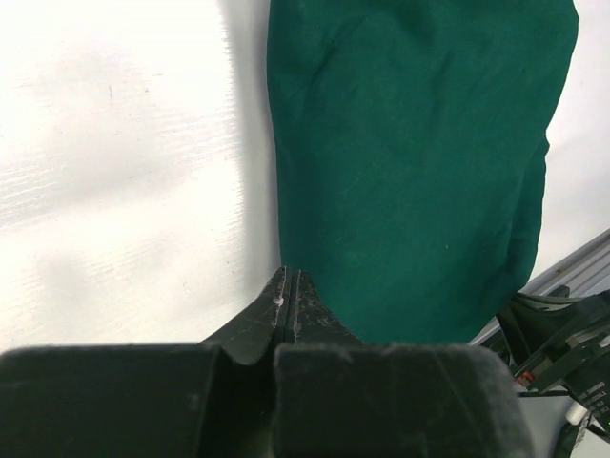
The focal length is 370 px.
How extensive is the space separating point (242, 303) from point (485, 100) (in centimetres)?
22.3

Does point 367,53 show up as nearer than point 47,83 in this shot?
No

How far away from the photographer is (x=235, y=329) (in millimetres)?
86

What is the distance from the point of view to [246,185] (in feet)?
0.779

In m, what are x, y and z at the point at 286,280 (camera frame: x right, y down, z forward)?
(-0.007, 0.016, 0.128)

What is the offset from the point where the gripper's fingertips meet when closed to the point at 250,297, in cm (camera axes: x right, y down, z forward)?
(-3.5, 2.8, 11.6)

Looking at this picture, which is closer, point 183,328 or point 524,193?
point 183,328

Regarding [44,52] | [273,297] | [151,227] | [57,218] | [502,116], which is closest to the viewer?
[273,297]

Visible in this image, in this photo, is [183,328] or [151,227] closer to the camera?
[151,227]

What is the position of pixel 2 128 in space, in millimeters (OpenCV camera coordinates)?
(-137, -47, 165)

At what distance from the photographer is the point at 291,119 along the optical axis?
0.202 meters

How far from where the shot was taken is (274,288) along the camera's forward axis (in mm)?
117

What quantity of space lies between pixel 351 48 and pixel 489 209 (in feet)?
0.589

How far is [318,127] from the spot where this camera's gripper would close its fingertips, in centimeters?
9.2

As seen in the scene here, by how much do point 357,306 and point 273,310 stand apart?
0.171m

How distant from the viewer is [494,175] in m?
0.287

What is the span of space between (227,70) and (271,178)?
0.230ft

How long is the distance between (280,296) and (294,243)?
12.3cm

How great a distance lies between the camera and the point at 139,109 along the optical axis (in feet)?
0.631

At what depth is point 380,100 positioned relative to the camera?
211mm

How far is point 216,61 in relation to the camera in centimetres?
20.5

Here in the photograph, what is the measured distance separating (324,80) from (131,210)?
126 mm

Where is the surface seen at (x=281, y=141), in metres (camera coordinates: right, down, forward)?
(-0.015, -0.052, 0.211)

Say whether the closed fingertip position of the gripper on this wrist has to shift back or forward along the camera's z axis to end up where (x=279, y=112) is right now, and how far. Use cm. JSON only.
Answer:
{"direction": "forward", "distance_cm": 5.4}

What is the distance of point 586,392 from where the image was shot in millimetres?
268

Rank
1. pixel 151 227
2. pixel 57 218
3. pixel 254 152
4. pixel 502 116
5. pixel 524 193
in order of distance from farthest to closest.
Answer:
pixel 524 193 > pixel 502 116 > pixel 254 152 > pixel 151 227 > pixel 57 218

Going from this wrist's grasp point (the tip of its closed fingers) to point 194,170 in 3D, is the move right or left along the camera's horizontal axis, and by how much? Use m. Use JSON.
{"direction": "left", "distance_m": 0.060}
